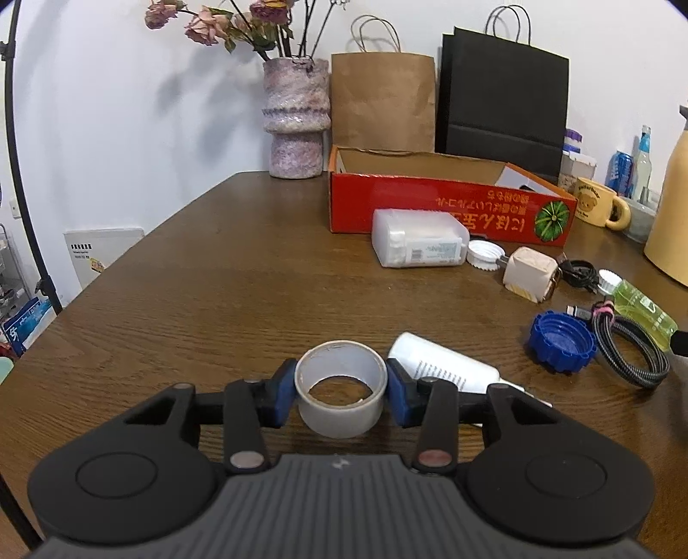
nearer the camera, the surface at (323, 352) or the surface at (520, 184): surface at (323, 352)
nearer the camera, the surface at (304, 428) or the surface at (231, 395): surface at (231, 395)
nearer the camera, the surface at (504, 306) or the surface at (177, 343): surface at (177, 343)
camera depth of the surface at (585, 329) (cm): 18.9
the surface at (304, 428) / the surface at (520, 184) distance (cm): 51.7
spatial distance the surface at (504, 306) to the surface at (585, 329) (cm): 7.6
distance between the surface at (177, 343) and the surface at (323, 352) (cm): 11.5
